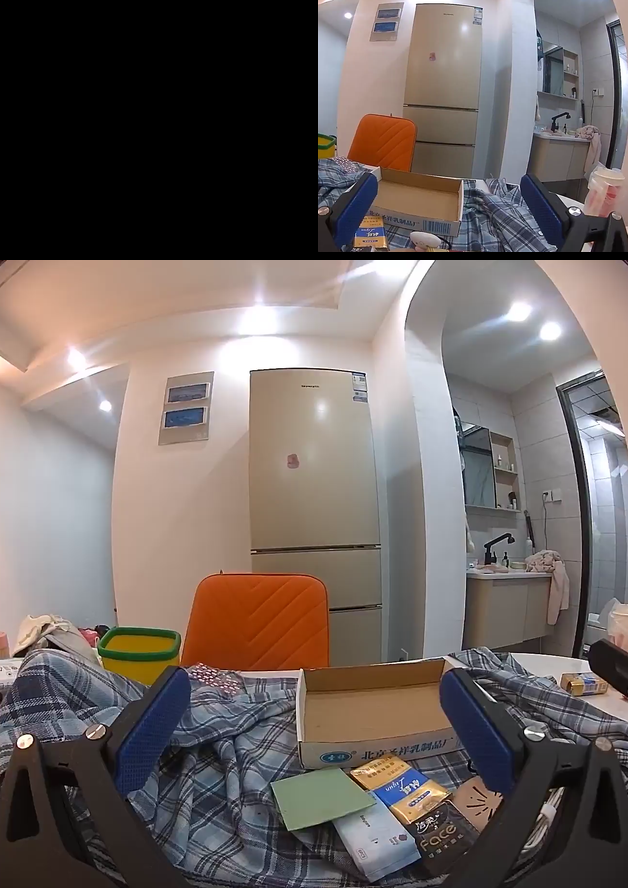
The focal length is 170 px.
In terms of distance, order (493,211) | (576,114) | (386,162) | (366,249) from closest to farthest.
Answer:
(366,249) < (493,211) < (386,162) < (576,114)

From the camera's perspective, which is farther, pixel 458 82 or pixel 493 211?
pixel 458 82

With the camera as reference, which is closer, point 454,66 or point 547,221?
point 547,221

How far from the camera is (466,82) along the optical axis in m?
1.155

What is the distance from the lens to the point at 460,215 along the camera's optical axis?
27.8 centimetres

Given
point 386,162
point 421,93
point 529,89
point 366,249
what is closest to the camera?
point 366,249

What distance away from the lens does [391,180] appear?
16.89 inches

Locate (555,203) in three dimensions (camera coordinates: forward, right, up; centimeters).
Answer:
(7.6, 4.4, -4.0)

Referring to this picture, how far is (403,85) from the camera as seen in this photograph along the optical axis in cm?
155.5

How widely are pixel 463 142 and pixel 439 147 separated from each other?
16.5cm

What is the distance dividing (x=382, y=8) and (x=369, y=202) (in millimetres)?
2132

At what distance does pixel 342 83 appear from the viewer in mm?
1438

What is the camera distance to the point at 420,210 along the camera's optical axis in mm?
335

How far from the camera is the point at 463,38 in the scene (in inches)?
44.21

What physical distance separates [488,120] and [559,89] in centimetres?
93.1

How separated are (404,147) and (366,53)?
149.6 centimetres

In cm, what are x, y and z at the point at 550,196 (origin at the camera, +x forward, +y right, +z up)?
(8.2, 4.3, -3.8)

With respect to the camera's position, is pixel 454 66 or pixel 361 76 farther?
pixel 361 76

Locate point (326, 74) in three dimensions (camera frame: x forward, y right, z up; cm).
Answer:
(222.2, -267.6, 96.7)

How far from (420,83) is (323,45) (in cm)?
272.9

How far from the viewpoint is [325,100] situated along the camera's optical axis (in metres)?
2.324

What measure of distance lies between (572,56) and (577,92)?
448 mm

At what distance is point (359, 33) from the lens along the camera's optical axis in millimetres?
1411
